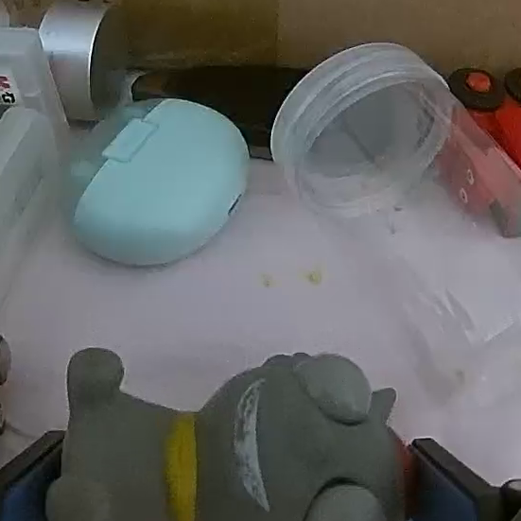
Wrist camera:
[request] With pixel x increasing to the right, is the light blue case at (159, 177)'s x-coordinate minus the image centre's x positive or negative?
[reply] Negative.
[request] Turned upside down by a half turn, would the image show the light blue case at (159, 177) in its left half?
[reply] No.
